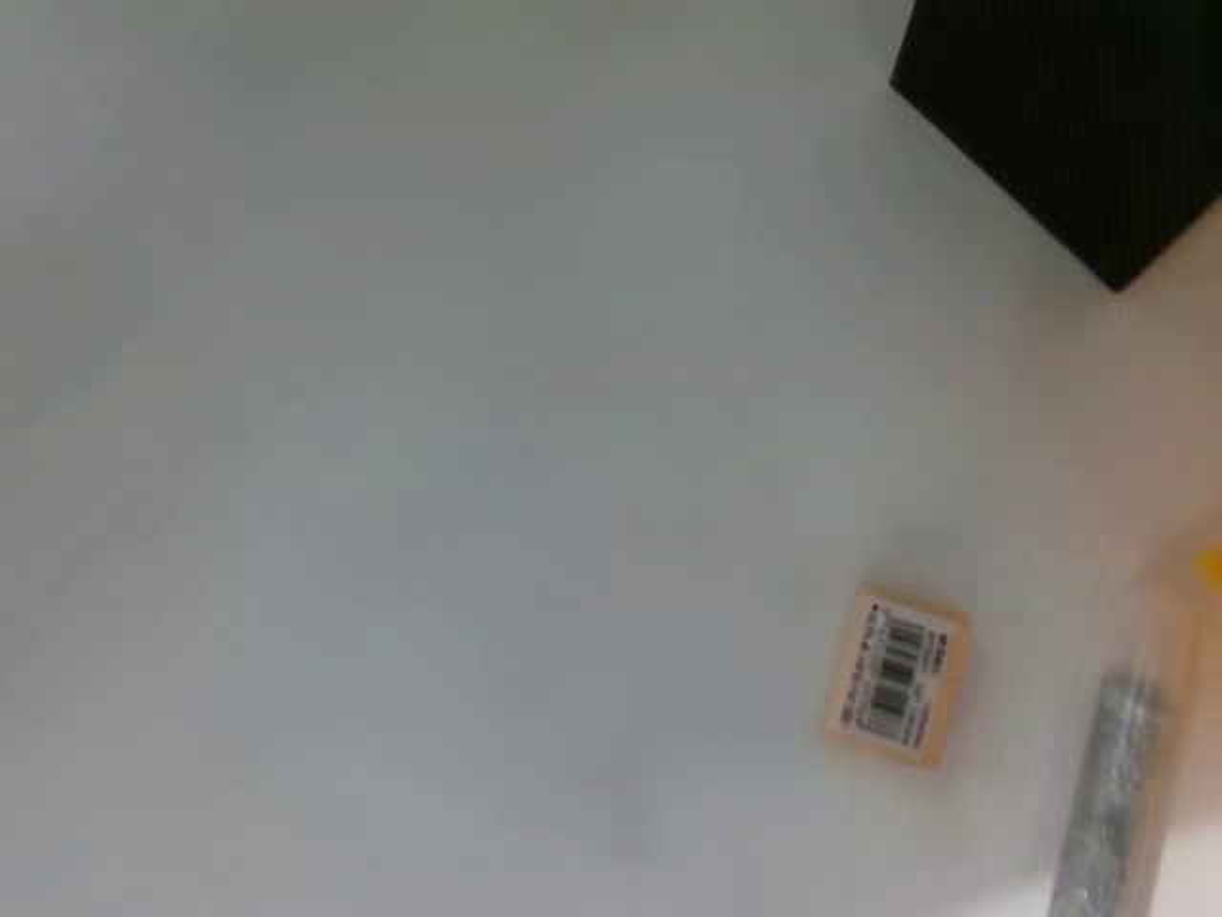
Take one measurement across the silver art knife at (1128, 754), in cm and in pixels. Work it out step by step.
Physical span: about 1.7 cm
Endpoints: (1088, 746), (1174, 764)
Span in pixels = sqrt((1174 - 1088)^2 + (764 - 746)^2) = 88 px
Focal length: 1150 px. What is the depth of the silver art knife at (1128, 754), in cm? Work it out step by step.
Depth = focal length * physical span / span in pixels = 1150 * 1.7 / 88 = 22.2 cm
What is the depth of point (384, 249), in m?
0.267
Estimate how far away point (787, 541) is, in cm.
24.6
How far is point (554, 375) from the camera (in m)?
0.257
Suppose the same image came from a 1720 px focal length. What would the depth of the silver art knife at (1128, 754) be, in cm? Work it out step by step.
Depth = focal length * physical span / span in pixels = 1720 * 1.7 / 88 = 33.2 cm
